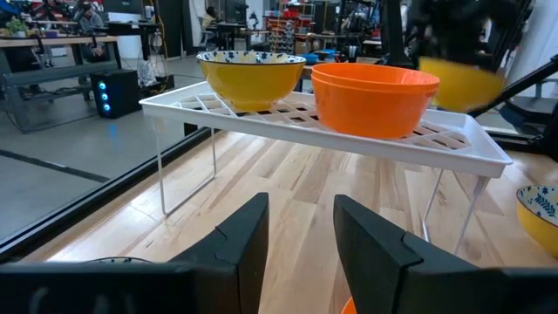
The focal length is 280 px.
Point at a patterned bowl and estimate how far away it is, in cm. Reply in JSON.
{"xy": [253, 77], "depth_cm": 27.7}
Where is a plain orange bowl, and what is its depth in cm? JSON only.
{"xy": [364, 112], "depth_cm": 24.2}
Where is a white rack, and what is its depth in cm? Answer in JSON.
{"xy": [448, 152], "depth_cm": 21.9}
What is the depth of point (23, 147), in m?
2.43
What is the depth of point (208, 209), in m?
0.39
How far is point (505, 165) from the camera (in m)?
0.21
